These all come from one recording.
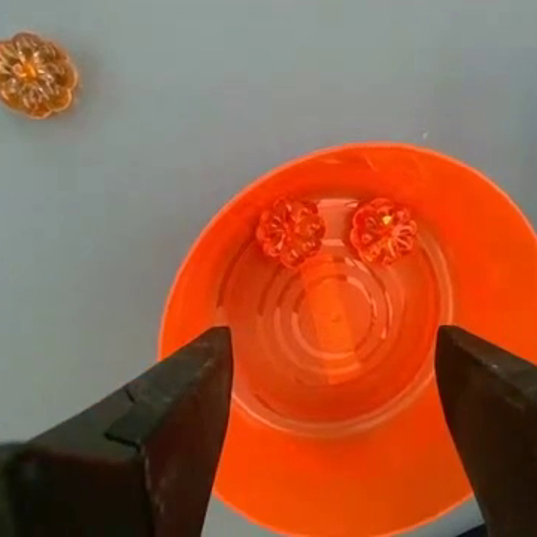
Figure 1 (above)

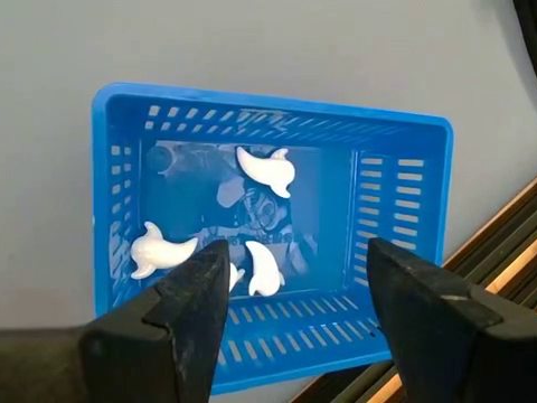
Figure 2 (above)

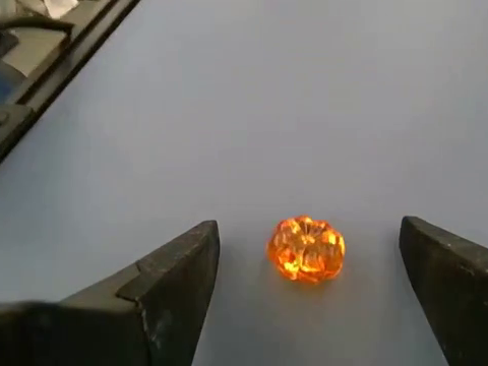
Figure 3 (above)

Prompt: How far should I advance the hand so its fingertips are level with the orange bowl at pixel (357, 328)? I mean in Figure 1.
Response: 0.065 metres along the approach axis.

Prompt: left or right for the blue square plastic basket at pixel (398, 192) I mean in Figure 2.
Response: Right.

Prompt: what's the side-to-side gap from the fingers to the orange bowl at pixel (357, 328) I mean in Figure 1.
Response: Around 0.014 metres to the right.

